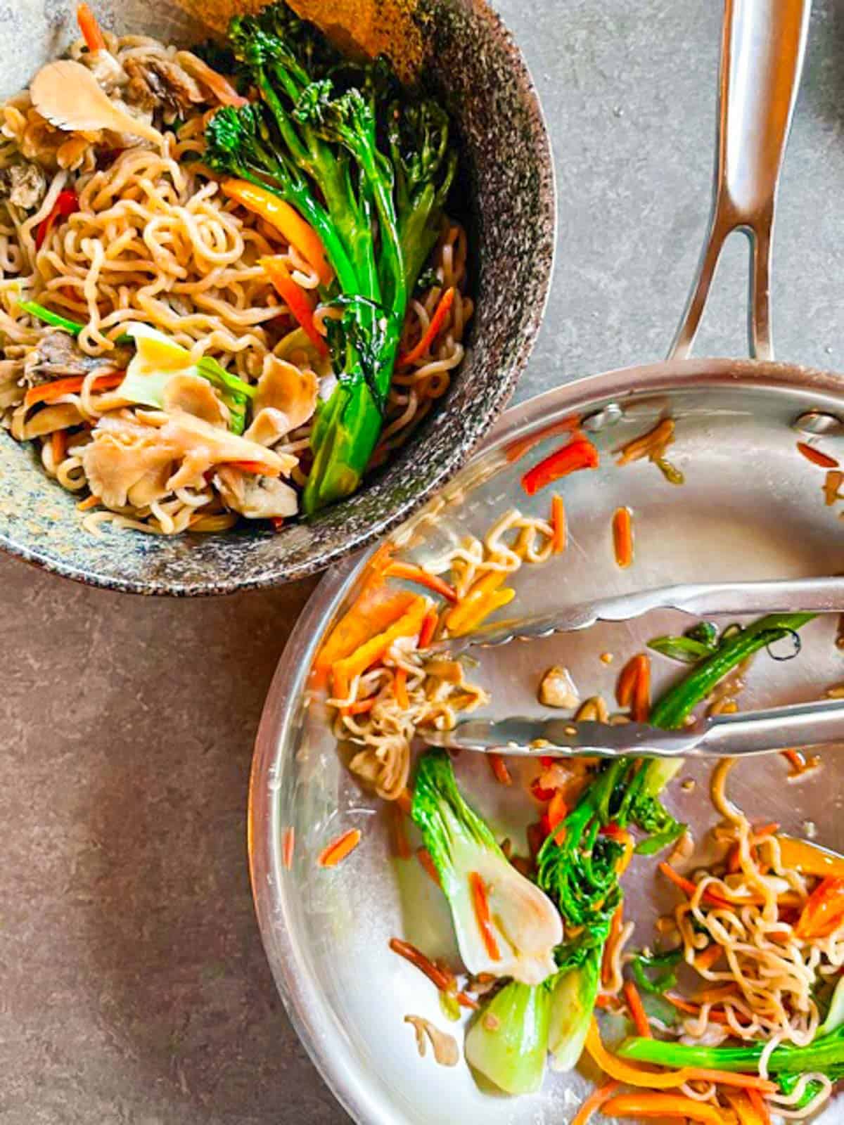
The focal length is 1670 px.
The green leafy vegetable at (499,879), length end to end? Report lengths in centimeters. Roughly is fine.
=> 9
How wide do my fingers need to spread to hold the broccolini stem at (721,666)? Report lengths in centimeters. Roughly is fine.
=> 1
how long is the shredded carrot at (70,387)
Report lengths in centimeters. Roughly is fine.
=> 3
